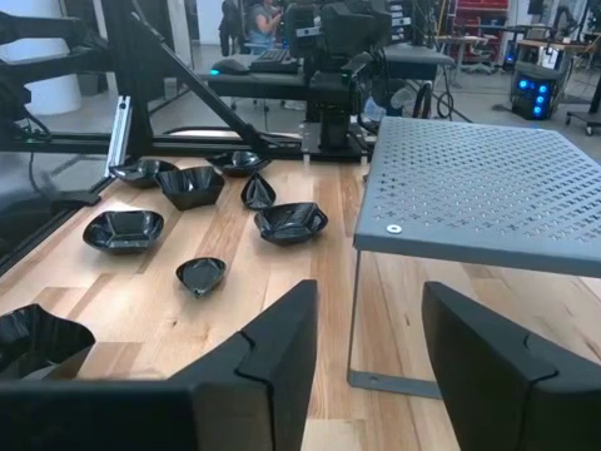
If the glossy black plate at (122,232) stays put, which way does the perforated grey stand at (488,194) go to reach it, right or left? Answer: Left.
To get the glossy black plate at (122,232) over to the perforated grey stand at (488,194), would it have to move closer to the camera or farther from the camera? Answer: Closer.
